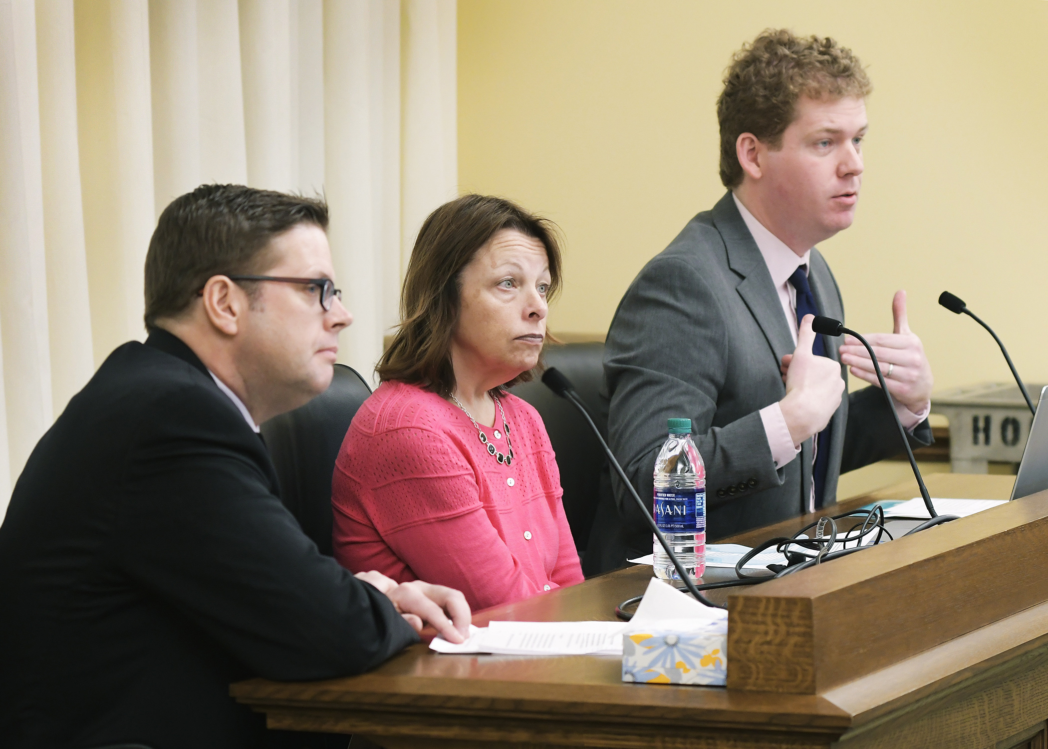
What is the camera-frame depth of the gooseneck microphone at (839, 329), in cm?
744.1
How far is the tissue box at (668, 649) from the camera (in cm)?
650.7
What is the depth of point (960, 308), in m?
7.674
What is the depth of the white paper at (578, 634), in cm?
669.6
